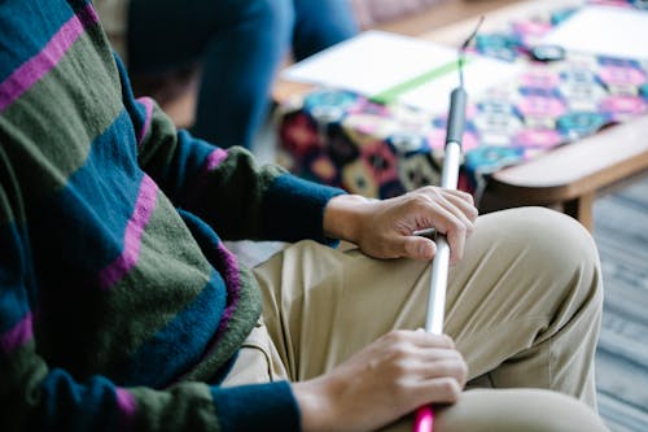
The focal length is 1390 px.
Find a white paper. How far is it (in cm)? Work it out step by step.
Position in the image: (395, 69)
Edges: (287, 69), (512, 74)
Apparent size = sqrt((512 - 287)^2 + (74 - 69)^2) = 225 px
Real size: about 38.0 cm
Distance from the camera = focal length * real size / apparent size = 1390 * 38.0 / 225 = 234.8 cm
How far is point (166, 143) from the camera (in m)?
1.758
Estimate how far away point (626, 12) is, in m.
2.535
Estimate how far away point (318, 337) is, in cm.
166.5
